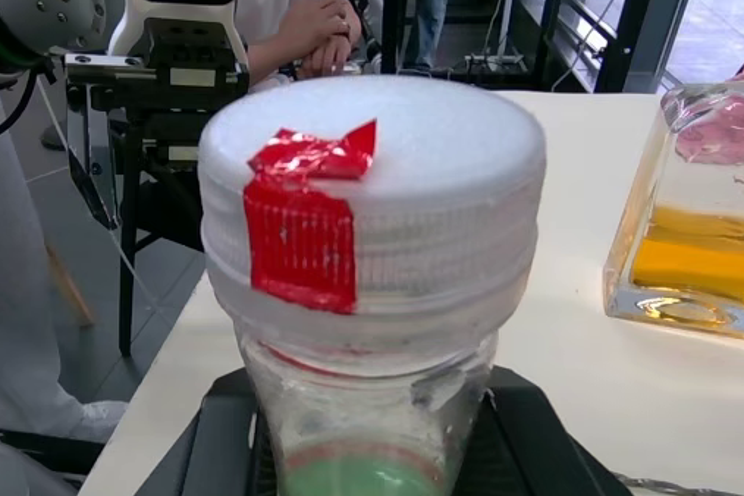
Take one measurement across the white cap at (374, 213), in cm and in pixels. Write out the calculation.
Real size ≈ 3.4 cm
Edge pixels: (204, 213), (536, 213)
Size in pixels = 536 − 204 = 332 px
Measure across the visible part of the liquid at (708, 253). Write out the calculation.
Real size ≈ 4.3 cm
Edge pixels: (700, 293), (716, 215)
Size in pixels = √((716 − 700)² + (293 − 215)²) = 80 px
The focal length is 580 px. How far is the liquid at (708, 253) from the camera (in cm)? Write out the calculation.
Depth = focal length × real size ÷ size in pixels = 580 × 4.3 ÷ 80 = 31.2 cm
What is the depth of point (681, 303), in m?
0.32
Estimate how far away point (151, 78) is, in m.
0.23
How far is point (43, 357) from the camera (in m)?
1.05
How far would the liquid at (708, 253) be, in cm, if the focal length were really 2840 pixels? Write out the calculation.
Depth = focal length × real size ÷ size in pixels = 2840 × 4.3 ÷ 80 = 152.7 cm
